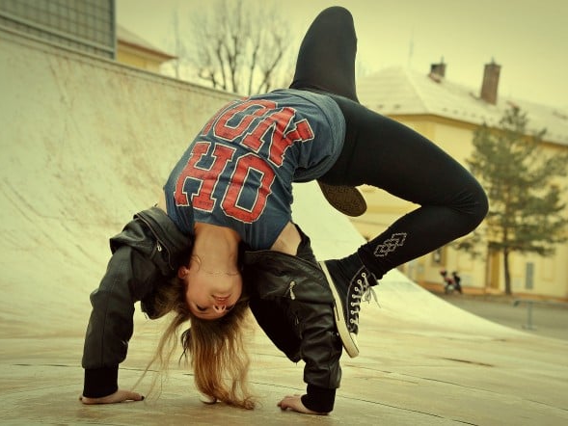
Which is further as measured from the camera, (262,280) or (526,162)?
(526,162)

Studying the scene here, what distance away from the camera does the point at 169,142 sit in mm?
9634

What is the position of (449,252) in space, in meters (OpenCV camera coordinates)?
(7.67, 1.85, 31.28)

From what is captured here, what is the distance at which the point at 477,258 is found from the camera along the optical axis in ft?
102

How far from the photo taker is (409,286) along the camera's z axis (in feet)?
31.7

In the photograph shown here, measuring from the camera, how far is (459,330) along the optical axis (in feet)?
26.6

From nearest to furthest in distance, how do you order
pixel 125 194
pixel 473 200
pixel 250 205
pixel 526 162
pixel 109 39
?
pixel 250 205 → pixel 473 200 → pixel 125 194 → pixel 109 39 → pixel 526 162

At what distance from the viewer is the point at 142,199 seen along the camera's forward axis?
8022 millimetres

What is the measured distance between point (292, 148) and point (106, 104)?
705 centimetres

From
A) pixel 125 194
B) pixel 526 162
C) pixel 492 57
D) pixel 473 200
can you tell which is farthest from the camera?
pixel 492 57

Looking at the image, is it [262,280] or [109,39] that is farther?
[109,39]

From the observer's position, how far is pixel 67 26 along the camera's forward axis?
12.9 meters

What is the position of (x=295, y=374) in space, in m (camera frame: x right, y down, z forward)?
(0.06, 0.84, 3.55)

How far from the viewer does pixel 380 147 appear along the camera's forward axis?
9.03ft

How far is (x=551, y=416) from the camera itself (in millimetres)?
2980

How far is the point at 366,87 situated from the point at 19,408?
33.6 metres

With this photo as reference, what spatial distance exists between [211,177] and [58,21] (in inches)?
456

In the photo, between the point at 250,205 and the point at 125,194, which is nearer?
the point at 250,205

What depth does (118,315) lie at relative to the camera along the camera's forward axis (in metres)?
2.38

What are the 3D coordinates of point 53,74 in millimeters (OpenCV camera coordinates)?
(-2843, -1708, 8488)

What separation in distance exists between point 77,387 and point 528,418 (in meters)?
1.88

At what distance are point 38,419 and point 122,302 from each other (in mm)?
457

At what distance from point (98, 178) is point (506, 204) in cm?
2438
